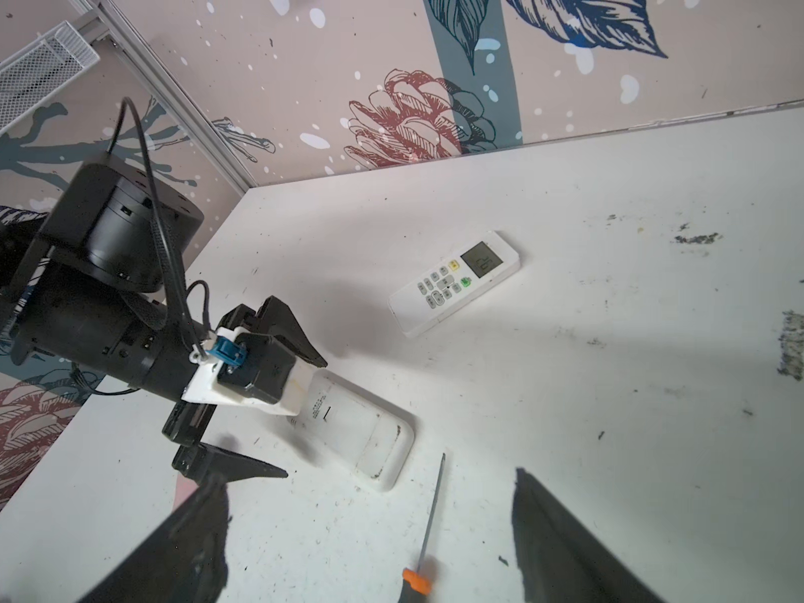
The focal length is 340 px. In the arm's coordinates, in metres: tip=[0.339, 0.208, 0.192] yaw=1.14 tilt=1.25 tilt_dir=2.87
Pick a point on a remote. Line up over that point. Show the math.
Remote: at (485, 260)
Where the gripper would land: (490, 566)
Offset right in the picture: about 0.054 m
Offset up in the picture: about 0.224 m
Picture right, in the arm's axes = (cos(yaw), sin(yaw)) = (cos(1.14), sin(1.14)) = (0.418, 0.909)
Picture up, in the arm's axes = (-sin(yaw), cos(yaw)) = (-0.909, 0.418)
Move = offset right * picture right + offset up * picture up = 0.054 * (0.418, 0.909) + 0.224 * (-0.909, 0.418) = (-0.181, 0.143) m
Goal = tip + move = (0.339, 0.208) + (-0.181, 0.143) = (0.158, 0.351) m
Length of the move = sqrt((-0.181)^2 + 0.143^2) = 0.231 m
Lined up before the move (within 0.02 m)? 0.231 >= 0.02, so no
